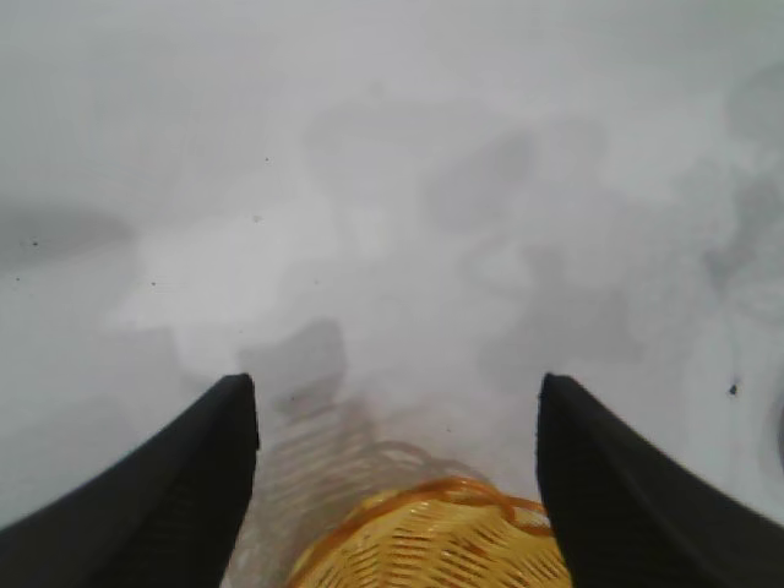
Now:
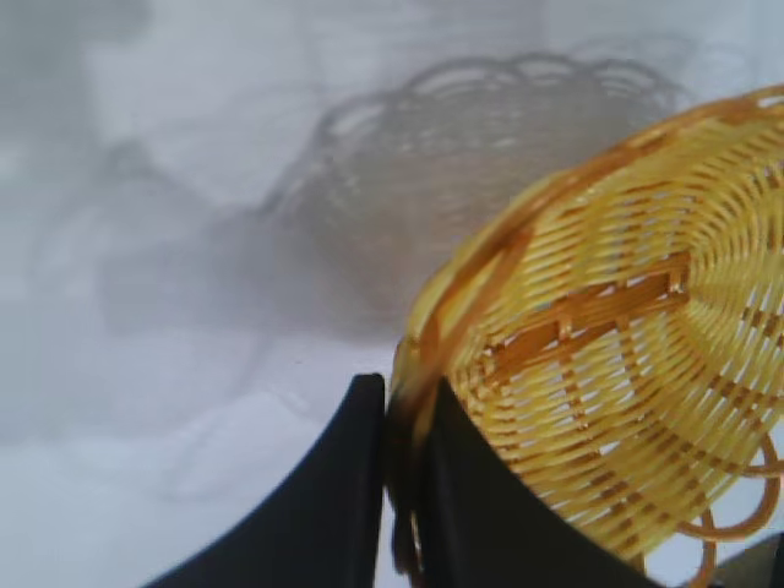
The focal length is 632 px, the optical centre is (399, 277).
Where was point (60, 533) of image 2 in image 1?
out of view
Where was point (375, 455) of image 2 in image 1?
on the gripper
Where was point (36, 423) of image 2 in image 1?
out of view
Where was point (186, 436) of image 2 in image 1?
out of view
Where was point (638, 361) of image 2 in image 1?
out of view
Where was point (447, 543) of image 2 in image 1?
on the gripper
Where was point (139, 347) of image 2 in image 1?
out of view
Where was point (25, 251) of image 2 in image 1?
out of view
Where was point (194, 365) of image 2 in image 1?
out of view
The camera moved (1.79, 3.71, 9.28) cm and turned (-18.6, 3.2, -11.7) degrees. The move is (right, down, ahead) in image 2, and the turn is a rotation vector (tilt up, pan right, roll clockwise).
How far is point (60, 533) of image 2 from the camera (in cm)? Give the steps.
In image 1: out of view, so can't triangulate
Depth ≈ 18.2 cm
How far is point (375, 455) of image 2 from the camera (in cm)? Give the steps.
In image 1: it moves with the camera, so can't triangulate
Depth ≈ 9.2 cm
